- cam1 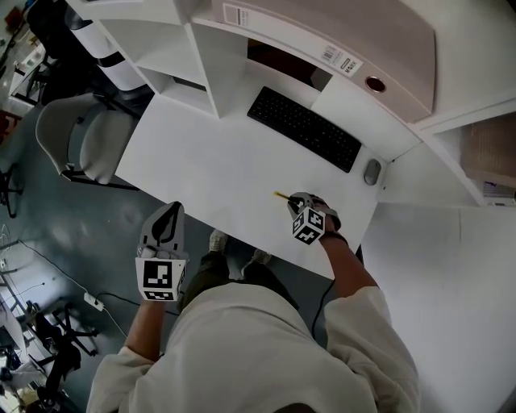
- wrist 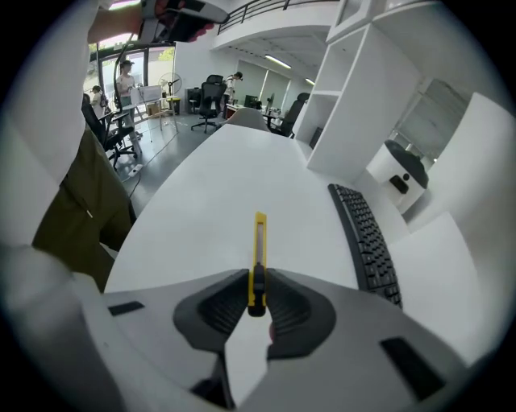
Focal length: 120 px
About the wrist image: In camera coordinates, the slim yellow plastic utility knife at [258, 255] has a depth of 12 centimeters.
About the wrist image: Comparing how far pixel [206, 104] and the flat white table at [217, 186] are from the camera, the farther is pixel [206, 104].
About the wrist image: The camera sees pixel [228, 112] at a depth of 274 centimeters.
